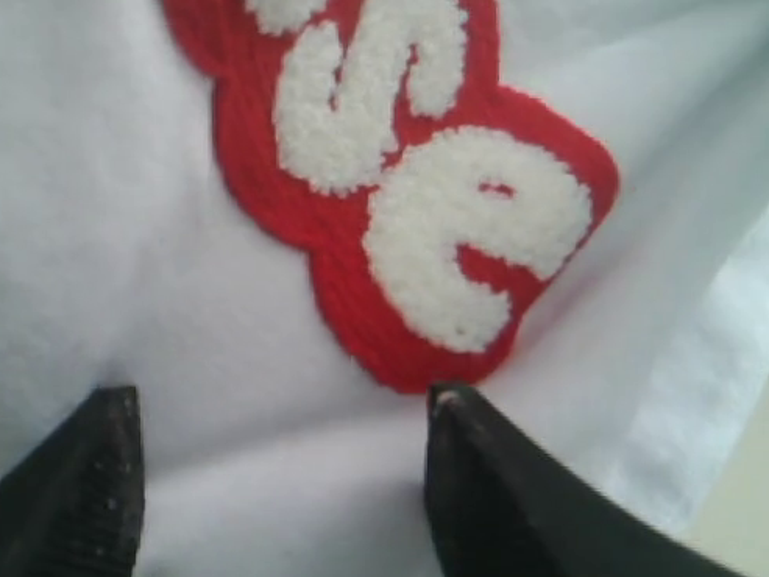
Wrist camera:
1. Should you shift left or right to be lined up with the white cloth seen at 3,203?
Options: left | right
left
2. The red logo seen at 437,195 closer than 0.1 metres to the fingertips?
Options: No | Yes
Yes
